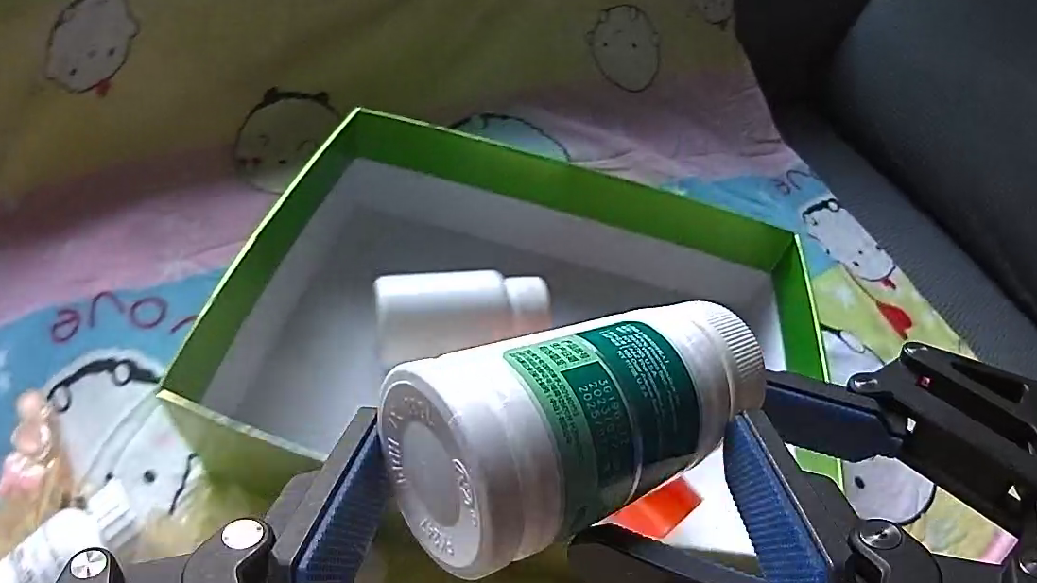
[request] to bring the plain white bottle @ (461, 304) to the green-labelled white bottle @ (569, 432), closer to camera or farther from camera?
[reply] Closer
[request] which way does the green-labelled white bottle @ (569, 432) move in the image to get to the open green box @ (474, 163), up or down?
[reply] Up
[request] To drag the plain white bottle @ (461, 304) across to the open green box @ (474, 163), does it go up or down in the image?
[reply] Up
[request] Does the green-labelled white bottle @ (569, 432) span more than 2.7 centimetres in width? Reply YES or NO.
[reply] YES
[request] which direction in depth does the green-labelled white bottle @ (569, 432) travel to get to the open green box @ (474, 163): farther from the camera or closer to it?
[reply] Farther
